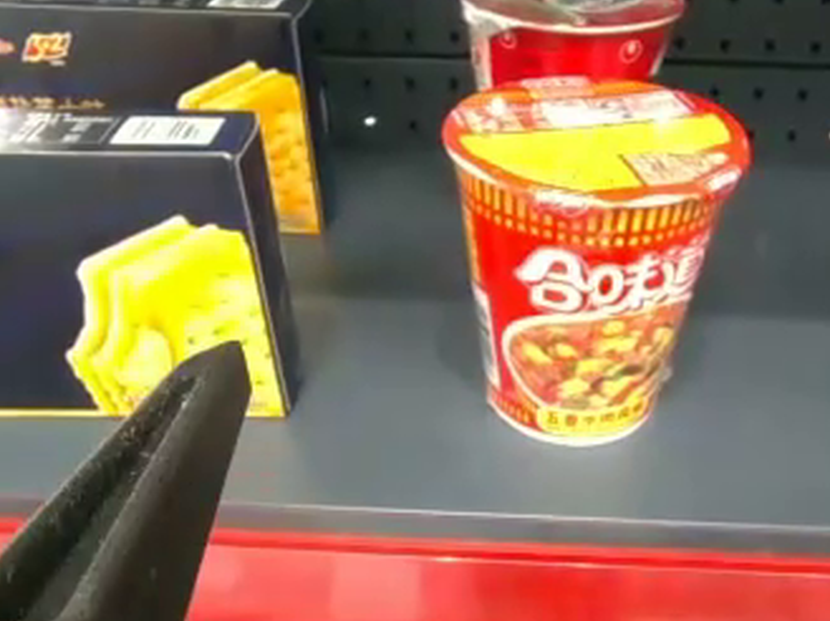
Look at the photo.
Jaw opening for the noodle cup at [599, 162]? 2.9 in
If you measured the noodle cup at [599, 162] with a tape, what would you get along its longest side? 4.6 in
